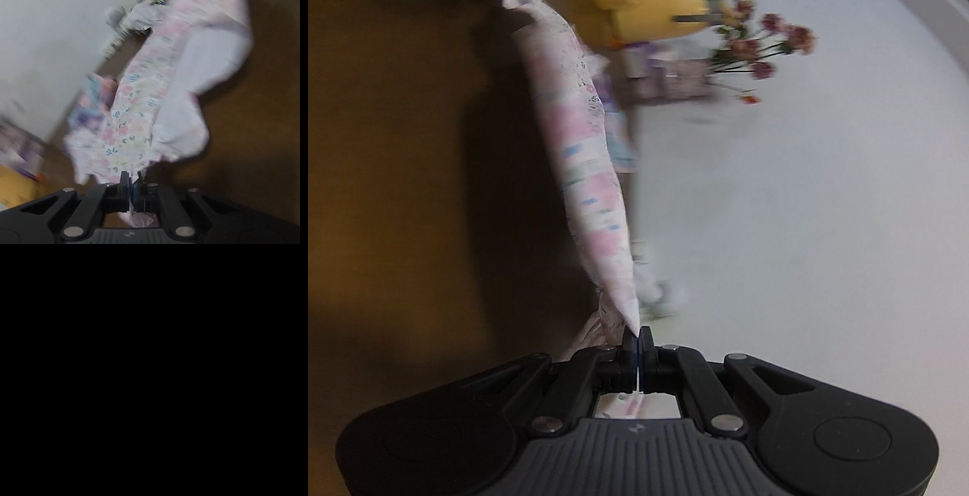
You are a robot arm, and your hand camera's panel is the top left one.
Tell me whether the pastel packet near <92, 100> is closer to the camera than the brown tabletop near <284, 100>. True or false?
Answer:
False
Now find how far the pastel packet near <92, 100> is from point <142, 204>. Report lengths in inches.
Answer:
I'd say 15.4 in.
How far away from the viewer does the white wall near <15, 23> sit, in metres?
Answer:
The camera is 0.534 m from the white wall near <15, 23>.
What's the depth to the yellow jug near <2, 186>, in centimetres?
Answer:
It's roughly 47.0 cm from the lens.
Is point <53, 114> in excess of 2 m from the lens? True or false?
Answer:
False
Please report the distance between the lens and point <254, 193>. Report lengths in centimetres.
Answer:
12.8 cm.
